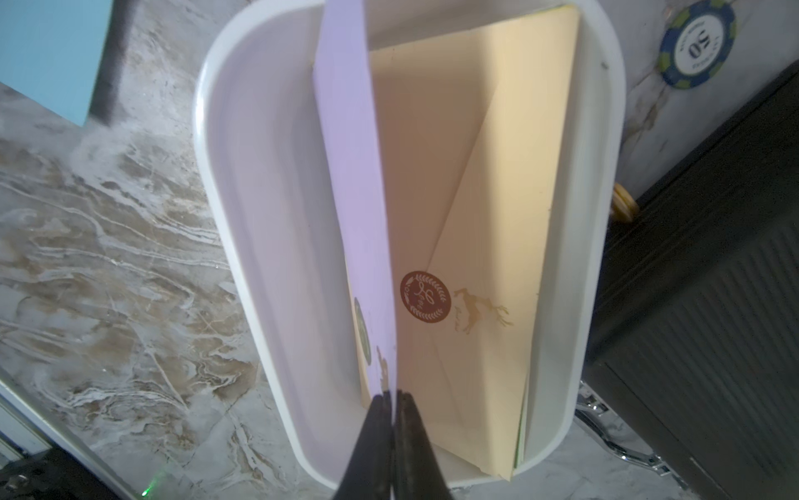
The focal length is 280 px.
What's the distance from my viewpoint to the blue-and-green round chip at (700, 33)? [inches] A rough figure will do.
I'd estimate 6 inches.
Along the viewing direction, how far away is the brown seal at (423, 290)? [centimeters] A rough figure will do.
About 14 centimeters from the camera.
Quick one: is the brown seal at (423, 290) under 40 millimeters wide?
Yes
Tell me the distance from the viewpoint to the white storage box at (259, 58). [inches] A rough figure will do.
Depth: 4 inches.
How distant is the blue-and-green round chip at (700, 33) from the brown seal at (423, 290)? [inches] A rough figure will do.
My estimate is 8 inches.
